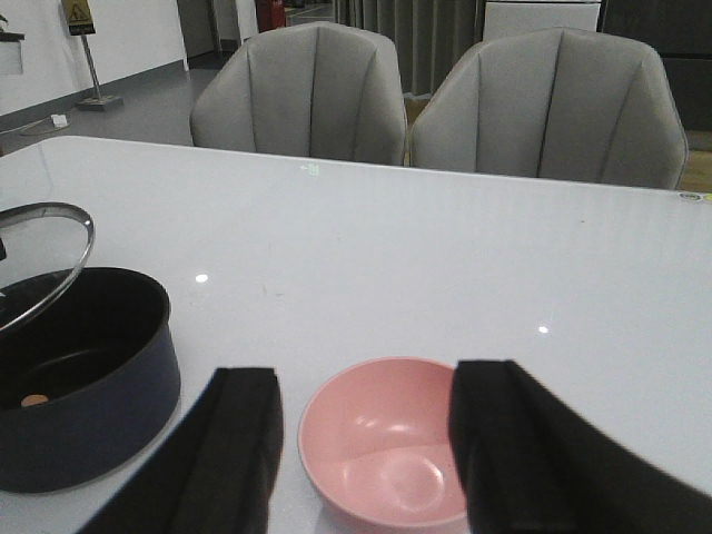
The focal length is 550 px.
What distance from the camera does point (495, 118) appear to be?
3.587ft

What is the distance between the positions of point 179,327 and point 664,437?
0.43 m

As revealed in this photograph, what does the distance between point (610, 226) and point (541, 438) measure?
0.67m

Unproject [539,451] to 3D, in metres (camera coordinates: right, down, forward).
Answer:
(0.031, 0.033, 0.093)

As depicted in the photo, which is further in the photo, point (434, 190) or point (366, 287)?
point (434, 190)

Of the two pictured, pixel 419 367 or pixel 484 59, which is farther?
pixel 484 59

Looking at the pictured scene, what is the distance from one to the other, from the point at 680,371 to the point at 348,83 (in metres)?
0.88

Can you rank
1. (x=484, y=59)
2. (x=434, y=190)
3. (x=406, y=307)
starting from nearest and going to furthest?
(x=406, y=307) → (x=434, y=190) → (x=484, y=59)

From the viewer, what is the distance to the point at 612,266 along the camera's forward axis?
2.021 ft

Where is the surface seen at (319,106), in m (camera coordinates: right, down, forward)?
(-0.073, -0.330, 1.224)

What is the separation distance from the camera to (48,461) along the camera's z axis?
36.2 centimetres

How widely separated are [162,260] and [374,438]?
1.246 feet

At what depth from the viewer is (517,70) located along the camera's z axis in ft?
3.52

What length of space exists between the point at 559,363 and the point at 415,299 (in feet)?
0.51

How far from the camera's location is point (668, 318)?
20.93 inches

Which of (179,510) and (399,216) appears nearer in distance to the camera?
(179,510)

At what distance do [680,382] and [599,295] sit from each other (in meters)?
0.13

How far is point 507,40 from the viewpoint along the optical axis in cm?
109.0

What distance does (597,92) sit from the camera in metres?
1.01

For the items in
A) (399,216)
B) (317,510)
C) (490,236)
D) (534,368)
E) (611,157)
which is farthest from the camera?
(611,157)

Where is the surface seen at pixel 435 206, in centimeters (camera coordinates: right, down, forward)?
(11.6, -6.7, 76.5)

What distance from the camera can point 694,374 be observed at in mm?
466

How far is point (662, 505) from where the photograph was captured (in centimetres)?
7.1
